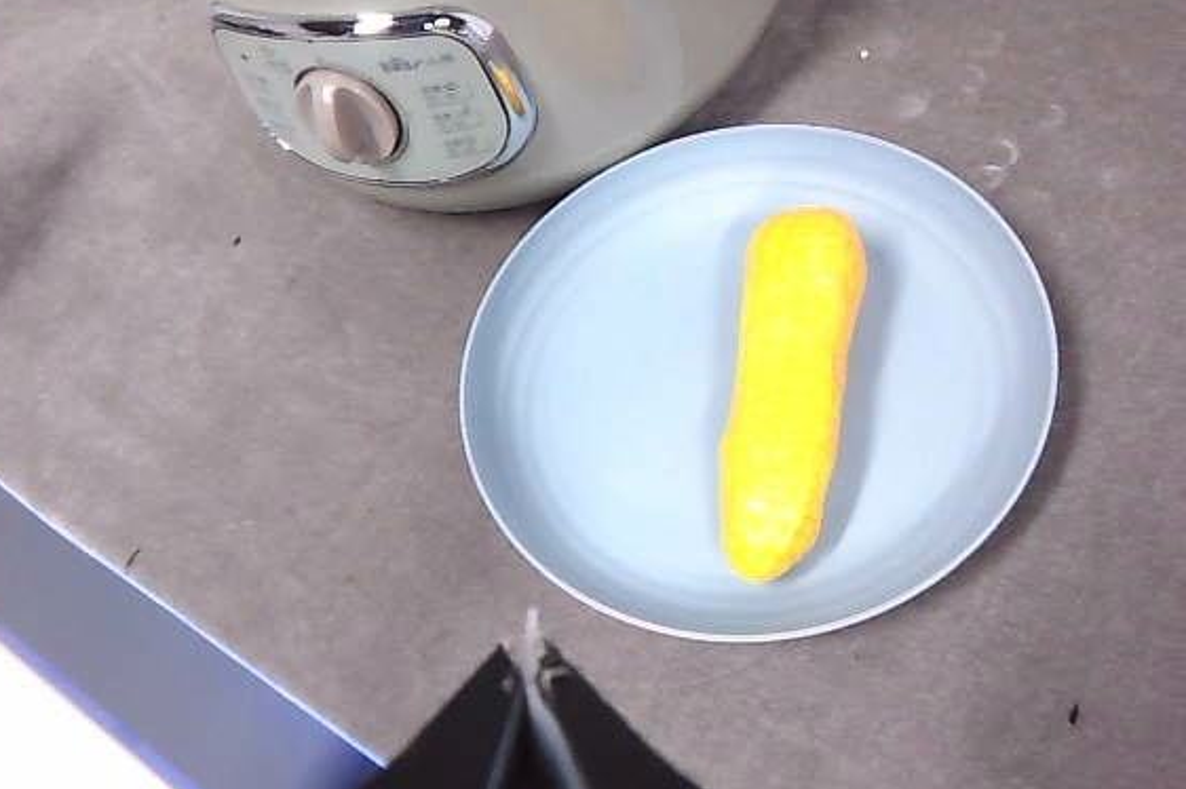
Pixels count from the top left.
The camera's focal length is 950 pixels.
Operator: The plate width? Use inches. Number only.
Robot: 7.8
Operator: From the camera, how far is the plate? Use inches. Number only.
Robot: 14.3
